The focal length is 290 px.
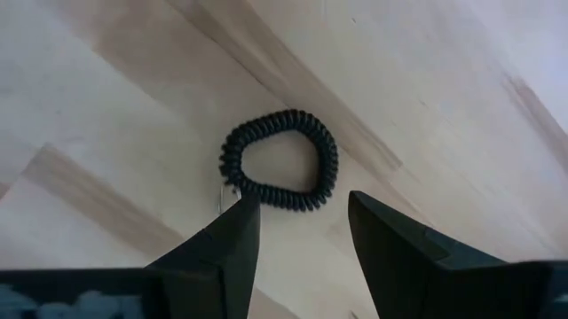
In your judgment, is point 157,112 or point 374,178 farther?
point 374,178

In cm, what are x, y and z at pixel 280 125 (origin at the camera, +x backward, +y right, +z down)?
(-13.8, -0.1, -1.5)

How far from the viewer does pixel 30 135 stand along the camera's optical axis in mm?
129

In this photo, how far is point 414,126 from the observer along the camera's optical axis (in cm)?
15.8

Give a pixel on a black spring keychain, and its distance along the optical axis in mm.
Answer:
[280,168], 150 mm

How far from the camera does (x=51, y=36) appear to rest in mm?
121

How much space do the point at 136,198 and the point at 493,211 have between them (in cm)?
20.8

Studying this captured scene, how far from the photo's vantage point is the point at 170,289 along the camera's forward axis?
0.117 feet

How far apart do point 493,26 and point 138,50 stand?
180 millimetres

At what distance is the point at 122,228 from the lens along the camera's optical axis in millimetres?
146

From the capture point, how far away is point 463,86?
15.7 cm

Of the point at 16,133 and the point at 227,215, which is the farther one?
the point at 16,133

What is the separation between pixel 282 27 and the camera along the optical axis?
0.450 feet

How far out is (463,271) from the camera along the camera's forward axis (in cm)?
5.3

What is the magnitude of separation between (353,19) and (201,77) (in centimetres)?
7.9

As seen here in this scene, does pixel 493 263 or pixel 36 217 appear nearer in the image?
pixel 493 263

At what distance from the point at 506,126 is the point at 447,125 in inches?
1.52

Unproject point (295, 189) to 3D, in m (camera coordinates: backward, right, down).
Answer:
(-0.152, 0.007, 0.017)
